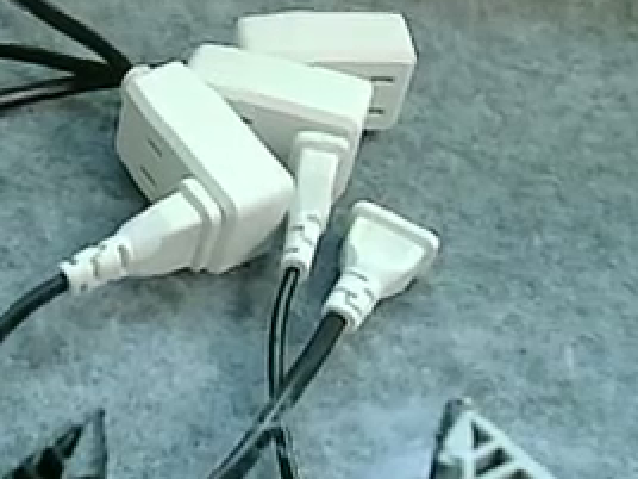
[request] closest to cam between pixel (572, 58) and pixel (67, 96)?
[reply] Weighing pixel (572, 58) against pixel (67, 96) for camera distance, the nearer is pixel (67, 96).
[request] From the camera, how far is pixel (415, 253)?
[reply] Seen from the camera, pixel (415, 253) lies at a depth of 26.6 centimeters.
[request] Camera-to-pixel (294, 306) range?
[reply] The camera sees pixel (294, 306) at a depth of 25.9 centimeters.
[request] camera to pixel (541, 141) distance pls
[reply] Along the camera's viewing axis, pixel (541, 141) is 33.3 centimeters out.
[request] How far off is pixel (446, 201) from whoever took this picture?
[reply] From the lens, pixel (446, 201) is about 30.2 centimeters away.
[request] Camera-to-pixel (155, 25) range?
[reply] The camera sees pixel (155, 25) at a depth of 32.8 centimeters.
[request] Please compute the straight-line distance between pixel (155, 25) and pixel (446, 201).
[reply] The 3D distance between pixel (155, 25) and pixel (446, 201) comes to 10.4 centimeters.
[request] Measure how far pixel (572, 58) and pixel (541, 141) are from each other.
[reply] The estimated distance from pixel (541, 141) to pixel (572, 58) is 5.0 centimeters.
